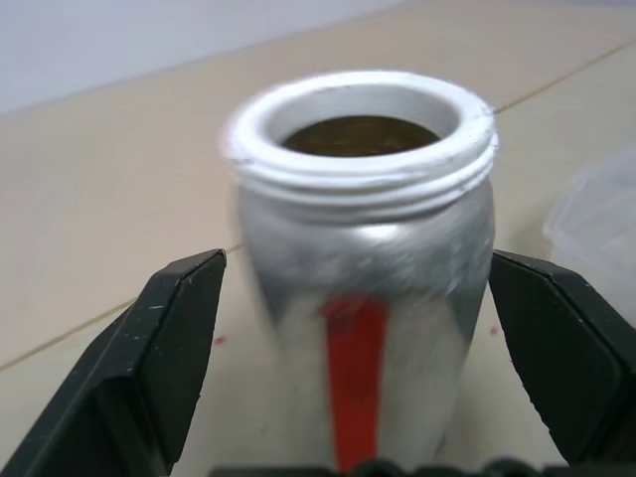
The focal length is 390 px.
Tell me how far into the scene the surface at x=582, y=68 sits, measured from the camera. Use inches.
14.2 inches.

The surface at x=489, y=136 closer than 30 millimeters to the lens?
Nope.

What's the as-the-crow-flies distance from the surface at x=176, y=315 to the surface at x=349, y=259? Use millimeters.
33 millimeters.

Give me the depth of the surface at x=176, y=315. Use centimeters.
6.9 centimeters.

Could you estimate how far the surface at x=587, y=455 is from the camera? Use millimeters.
64 millimeters.

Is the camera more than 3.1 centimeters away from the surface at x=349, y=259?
Yep.

